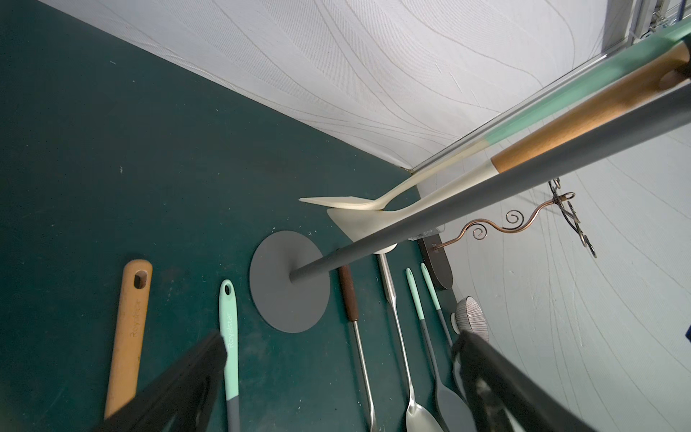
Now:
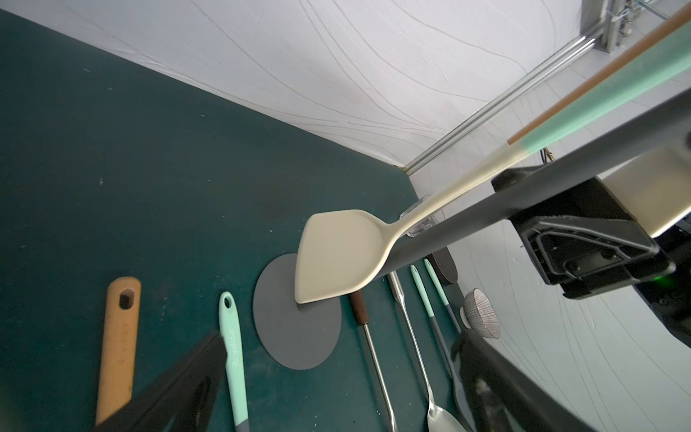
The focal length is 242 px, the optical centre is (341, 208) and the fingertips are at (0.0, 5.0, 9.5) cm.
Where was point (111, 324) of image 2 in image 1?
[125, 300]
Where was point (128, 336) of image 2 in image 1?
[140, 312]
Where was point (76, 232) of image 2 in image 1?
[98, 215]
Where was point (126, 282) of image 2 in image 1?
[140, 264]
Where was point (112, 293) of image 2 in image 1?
[128, 273]
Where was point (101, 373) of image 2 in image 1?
[115, 342]
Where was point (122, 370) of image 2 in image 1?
[133, 342]
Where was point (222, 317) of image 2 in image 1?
[222, 302]
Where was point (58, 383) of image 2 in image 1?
[80, 346]
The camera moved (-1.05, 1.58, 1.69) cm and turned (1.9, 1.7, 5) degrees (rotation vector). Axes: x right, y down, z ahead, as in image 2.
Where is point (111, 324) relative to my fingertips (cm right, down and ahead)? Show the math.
Match in image 1: (125, 300)
Lens distortion: small
Corrected for the turn = (125, 300) rotated by (-1.9, -1.7, -5) degrees = (118, 332)
Parallax in y = 332 - 324 = 8 px, too small to triangulate
Estimated depth ≈ 19.1 cm
Right of the camera ≈ -18.2 cm
Down from the camera ≈ 8.6 cm
From the fingertips = (right, down, depth) - fingertips = (-18.2, 8.6, 19.1) - (0.0, 5.0, 9.5) = (-18.2, 3.6, 9.6) cm
Would closing now pinch that exact spot? no
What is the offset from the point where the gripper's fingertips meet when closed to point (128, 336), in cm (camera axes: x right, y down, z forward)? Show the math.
Match in image 1: (140, 312)
Lens distortion: small
Corrected for the turn = (140, 312) rotated by (-1.9, -1.7, -5) degrees = (135, 343)
Parallax in x = 135 - 128 = 7 px, too small to triangulate
Estimated depth ≈ 19.5 cm
Right of the camera ≈ -17.2 cm
Down from the camera ≈ 9.7 cm
From the fingertips = (right, down, depth) - fingertips = (-17.2, 9.7, 19.5) - (0.0, 5.0, 9.5) = (-17.2, 4.7, 10.0) cm
Would closing now pinch that exact spot? no
